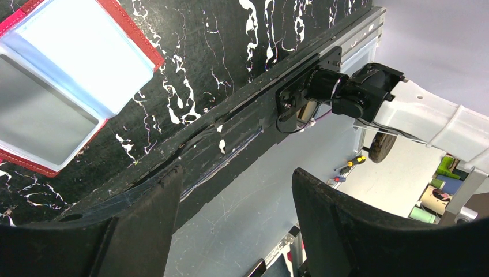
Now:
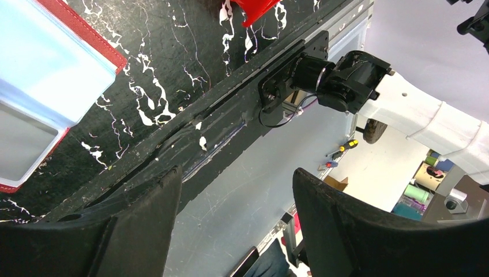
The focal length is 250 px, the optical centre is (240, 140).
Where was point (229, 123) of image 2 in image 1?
[247, 129]
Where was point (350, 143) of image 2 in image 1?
[358, 159]
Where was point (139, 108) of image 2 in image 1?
[169, 106]
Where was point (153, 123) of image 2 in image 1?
[180, 121]
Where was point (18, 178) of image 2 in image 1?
[60, 162]
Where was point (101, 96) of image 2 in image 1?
[138, 91]
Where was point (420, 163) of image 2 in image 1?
[425, 185]
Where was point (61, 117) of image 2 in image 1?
[103, 107]
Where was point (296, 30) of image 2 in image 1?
[311, 44]
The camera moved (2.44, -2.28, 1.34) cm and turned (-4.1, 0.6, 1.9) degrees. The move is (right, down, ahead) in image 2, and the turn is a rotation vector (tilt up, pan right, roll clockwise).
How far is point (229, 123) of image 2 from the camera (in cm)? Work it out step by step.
In image 1: (247, 129)
Lens distortion: small
Corrected for the turn = (247, 129) rotated by (4.1, -0.6, -1.9) degrees = (244, 111)
Shift in x = 244 - 229 = 15 px
Pixels from centre = 244 - 240 = 4 px
Depth = (focal length × move right - pixels from centre × move ahead) / shift = (250 × 2.44 - 4 × 1.34) / 15 = (610 - 5.36) / 15 = 604.64 / 15 = 40.3 cm
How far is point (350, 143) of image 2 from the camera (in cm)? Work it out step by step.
In image 1: (358, 159)
Lens distortion: small
Corrected for the turn = (358, 159) rotated by (4.1, -0.6, -1.9) degrees = (355, 137)
Shift in y = 137 - 143 = -6 px, too small to triangulate
Depth by eye ≈ 89.8 cm
